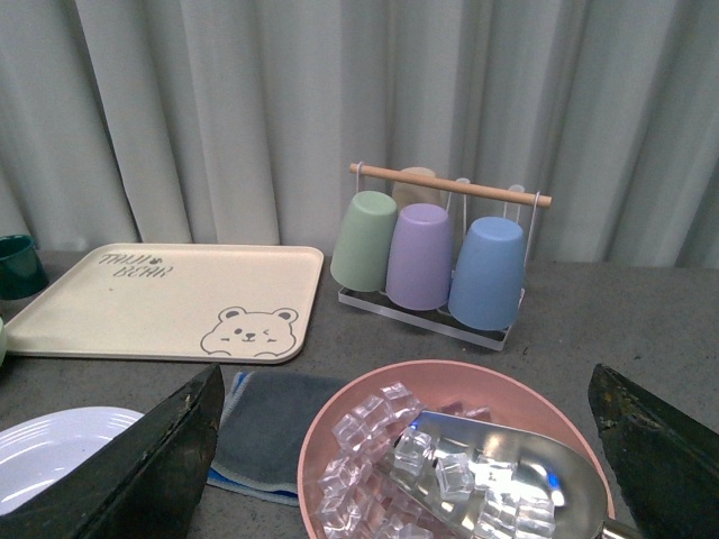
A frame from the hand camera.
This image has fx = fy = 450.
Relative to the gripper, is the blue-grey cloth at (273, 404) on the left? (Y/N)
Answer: Y.
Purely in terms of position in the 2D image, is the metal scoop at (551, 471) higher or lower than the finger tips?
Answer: Lower.
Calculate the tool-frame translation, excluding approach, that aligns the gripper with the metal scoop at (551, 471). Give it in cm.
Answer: Right by 11.8 centimetres / down by 19.1 centimetres.
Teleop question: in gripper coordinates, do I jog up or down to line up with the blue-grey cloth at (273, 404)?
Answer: Down.
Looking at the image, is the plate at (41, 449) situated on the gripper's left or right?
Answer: Left.
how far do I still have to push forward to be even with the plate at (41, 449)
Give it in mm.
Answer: 183 millimetres.
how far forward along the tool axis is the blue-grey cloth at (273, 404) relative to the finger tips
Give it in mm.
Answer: 245 millimetres.
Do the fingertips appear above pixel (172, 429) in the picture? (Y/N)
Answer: Y.
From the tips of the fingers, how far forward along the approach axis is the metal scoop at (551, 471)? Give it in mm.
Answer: 114 millimetres.
